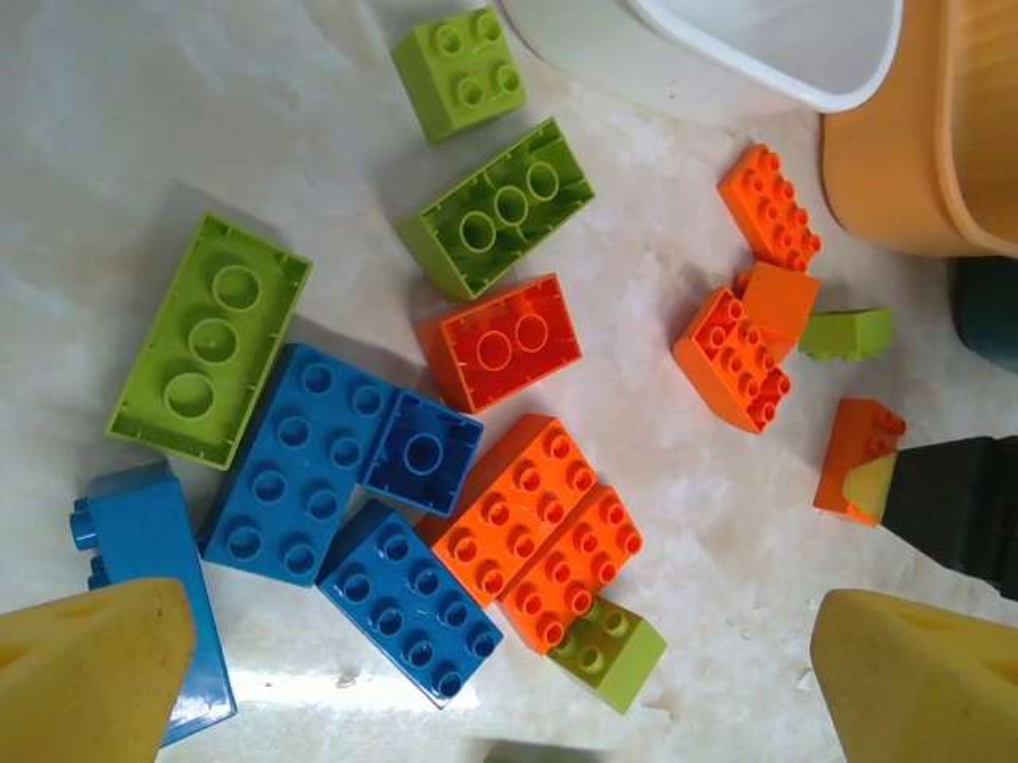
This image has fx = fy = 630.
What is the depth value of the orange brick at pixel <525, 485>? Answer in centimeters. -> 21.5 cm
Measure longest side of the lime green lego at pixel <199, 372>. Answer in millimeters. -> 63 mm
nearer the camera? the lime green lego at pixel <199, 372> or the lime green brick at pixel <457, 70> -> The lime green lego
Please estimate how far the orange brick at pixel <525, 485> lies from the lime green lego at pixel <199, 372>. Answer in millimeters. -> 108 mm
